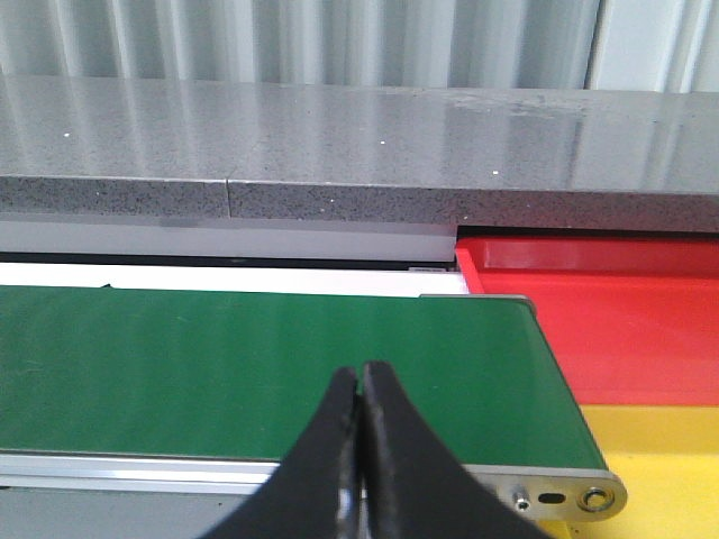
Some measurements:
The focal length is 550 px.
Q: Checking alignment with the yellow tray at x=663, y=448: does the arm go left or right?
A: Should be right.
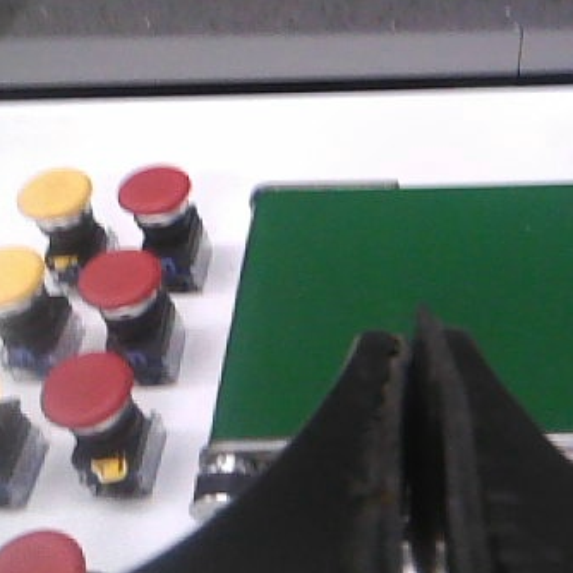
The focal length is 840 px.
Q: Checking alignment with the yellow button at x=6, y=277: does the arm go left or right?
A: Should be left.
